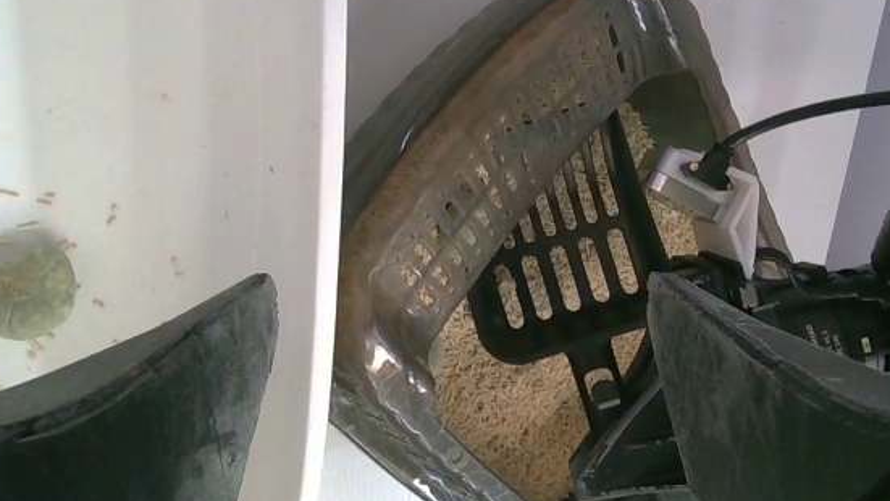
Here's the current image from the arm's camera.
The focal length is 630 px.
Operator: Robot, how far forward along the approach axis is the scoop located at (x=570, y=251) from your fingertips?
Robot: Approx. 102 millimetres.
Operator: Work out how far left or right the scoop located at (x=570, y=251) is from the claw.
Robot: 52 millimetres to the right.
